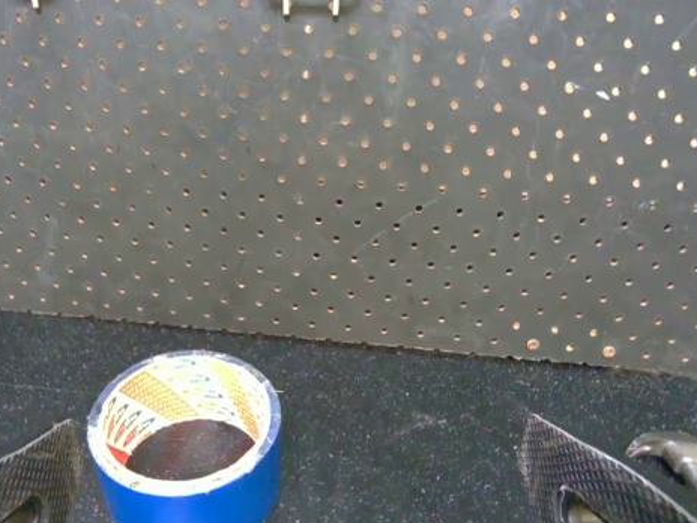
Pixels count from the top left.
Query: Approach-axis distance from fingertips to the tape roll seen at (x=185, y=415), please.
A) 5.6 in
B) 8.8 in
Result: A
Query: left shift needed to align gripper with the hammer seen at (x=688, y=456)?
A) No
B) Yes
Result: A
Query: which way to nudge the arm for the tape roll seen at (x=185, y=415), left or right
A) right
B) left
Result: B
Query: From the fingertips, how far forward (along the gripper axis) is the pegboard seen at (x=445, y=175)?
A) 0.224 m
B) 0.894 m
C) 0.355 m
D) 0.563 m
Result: A
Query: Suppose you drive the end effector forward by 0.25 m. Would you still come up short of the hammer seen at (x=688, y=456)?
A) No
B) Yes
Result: A
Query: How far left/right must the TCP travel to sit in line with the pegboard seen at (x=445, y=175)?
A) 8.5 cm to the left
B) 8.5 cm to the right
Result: B
